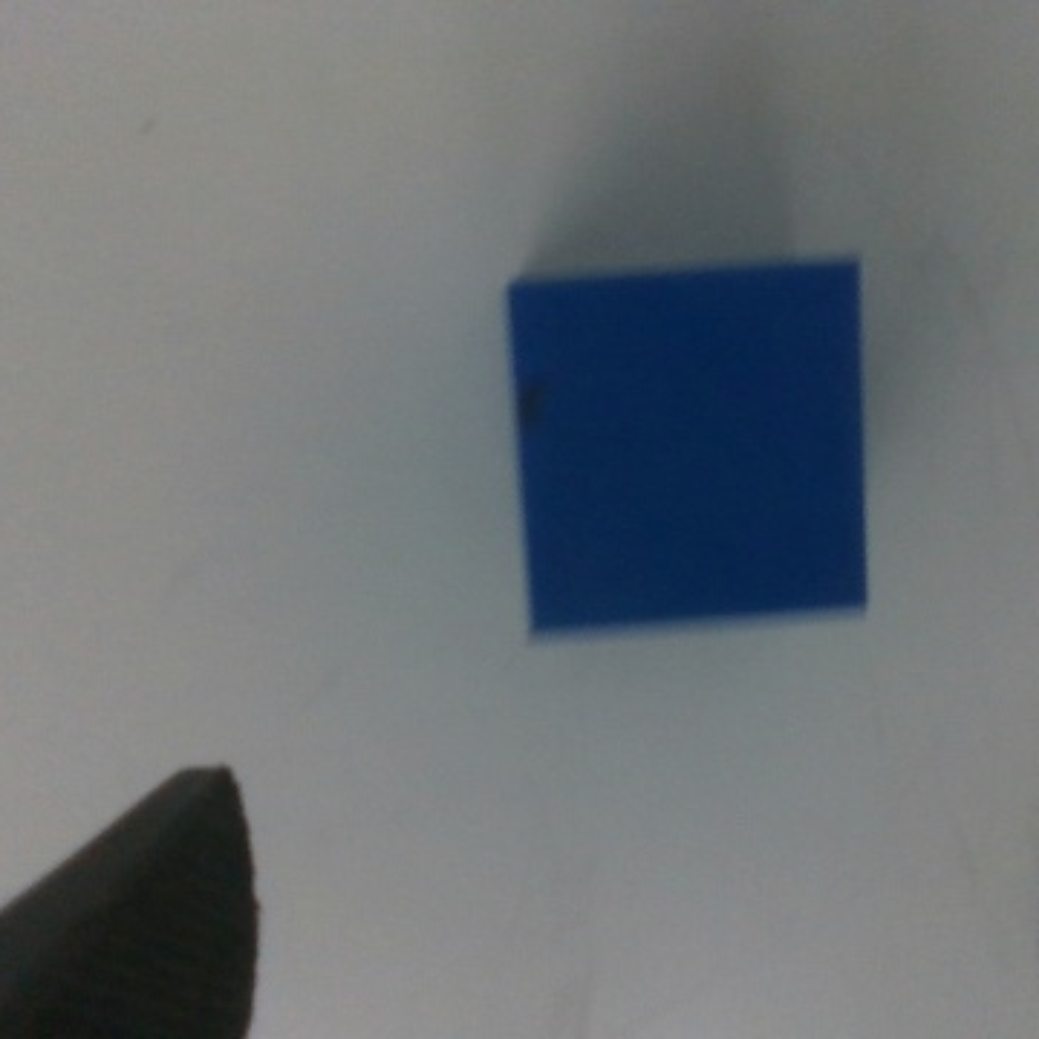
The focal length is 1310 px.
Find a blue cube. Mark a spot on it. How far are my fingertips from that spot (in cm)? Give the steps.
Where the fingertips would meet: at (663, 860), depth ≈ 11.9 cm
Blue cube: at (688, 365), depth ≈ 18.1 cm
Ahead = object depth − fingertip depth = 18.1 − 11.9 = 6.2 cm
Right of the fingertips ≈ 0.6 cm
Down from the fingertips ≈ -5.3 cm
Straight-line distance = √(ahead² + right² + down²) = √(6.2² + 0.6² + (-5.3)²) = 8.2 cm
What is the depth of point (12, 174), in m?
0.218
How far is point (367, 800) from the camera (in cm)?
24.2
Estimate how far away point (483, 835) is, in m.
0.245
